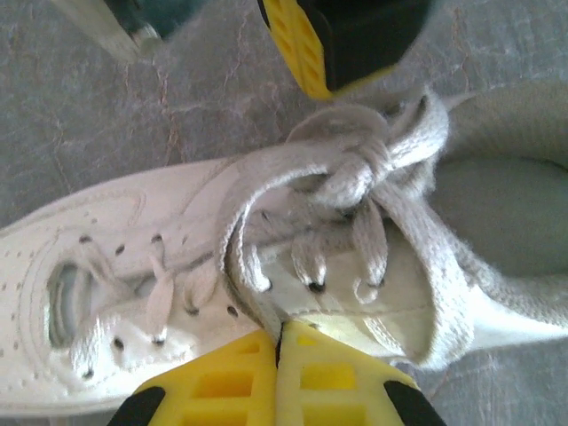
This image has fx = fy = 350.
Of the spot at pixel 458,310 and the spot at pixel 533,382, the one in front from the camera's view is the spot at pixel 458,310.
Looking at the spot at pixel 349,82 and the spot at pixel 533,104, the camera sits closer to the spot at pixel 533,104.
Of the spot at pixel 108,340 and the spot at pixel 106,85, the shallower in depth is the spot at pixel 108,340.
